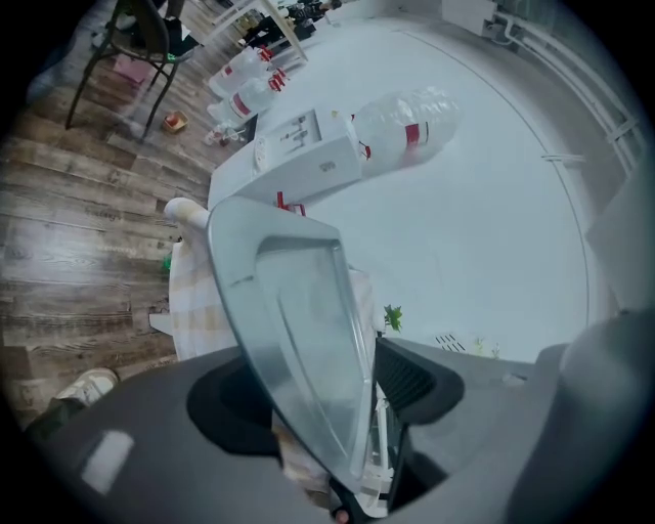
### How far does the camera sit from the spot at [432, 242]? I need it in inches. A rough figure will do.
Maybe 23 in.

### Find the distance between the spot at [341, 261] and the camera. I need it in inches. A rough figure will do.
Approximately 9 in.

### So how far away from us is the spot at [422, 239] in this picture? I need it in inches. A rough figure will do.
Around 24 in.

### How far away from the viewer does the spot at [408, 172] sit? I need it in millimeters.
Approximately 625 mm.

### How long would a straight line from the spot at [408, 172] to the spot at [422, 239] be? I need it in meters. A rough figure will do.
0.34 m or so.

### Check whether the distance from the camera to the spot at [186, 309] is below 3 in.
no

